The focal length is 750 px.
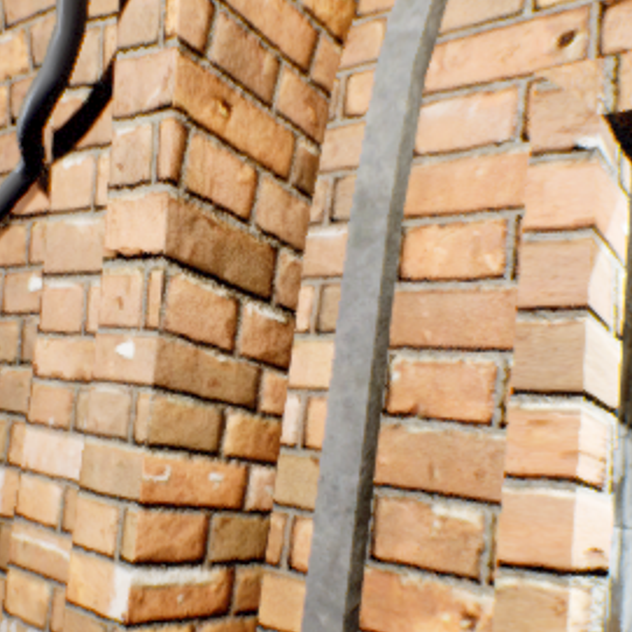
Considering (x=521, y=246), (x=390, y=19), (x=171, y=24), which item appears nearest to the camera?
(x=171, y=24)

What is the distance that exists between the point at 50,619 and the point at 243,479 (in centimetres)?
35

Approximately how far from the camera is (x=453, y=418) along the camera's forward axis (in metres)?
1.04

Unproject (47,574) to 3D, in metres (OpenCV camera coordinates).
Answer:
(-0.40, 0.38, 1.04)

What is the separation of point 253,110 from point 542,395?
0.55 meters

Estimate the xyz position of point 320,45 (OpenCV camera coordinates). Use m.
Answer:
(0.00, -0.43, 1.21)

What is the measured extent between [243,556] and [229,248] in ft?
1.45

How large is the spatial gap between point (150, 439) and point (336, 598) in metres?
0.34

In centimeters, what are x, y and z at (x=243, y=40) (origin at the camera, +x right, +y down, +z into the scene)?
(-11, -39, 106)

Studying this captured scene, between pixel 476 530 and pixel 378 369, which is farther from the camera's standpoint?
pixel 378 369

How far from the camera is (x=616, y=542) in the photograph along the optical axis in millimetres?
2475

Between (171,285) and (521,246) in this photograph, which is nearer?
(171,285)

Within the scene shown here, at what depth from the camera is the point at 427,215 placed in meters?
1.13

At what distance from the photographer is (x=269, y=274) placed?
1.13 m

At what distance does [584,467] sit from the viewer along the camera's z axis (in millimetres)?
943

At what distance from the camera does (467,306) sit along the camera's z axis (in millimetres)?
1067

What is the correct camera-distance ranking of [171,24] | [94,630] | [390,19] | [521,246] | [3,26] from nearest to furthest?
[94,630], [171,24], [521,246], [390,19], [3,26]

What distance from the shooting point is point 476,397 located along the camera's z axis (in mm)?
1029

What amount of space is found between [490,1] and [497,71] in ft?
0.39

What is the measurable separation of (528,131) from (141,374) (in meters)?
0.62

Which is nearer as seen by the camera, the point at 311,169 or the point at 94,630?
the point at 94,630

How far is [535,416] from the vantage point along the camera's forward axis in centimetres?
95

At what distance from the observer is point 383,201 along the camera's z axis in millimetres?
1125
